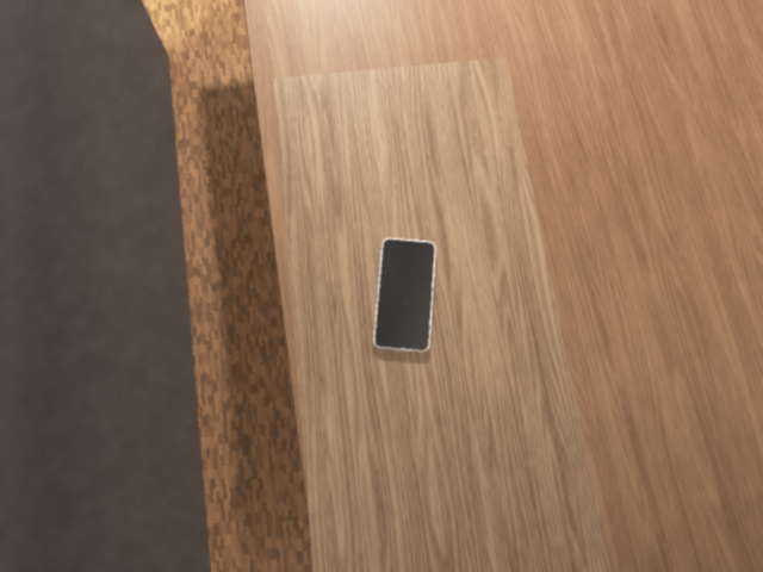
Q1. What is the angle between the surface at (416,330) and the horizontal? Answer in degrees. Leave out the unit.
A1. 0

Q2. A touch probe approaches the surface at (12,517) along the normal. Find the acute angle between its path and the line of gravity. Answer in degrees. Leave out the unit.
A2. 90

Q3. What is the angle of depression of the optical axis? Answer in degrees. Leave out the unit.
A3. 73

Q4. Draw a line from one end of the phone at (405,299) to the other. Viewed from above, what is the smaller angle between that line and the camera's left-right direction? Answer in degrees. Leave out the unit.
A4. 85

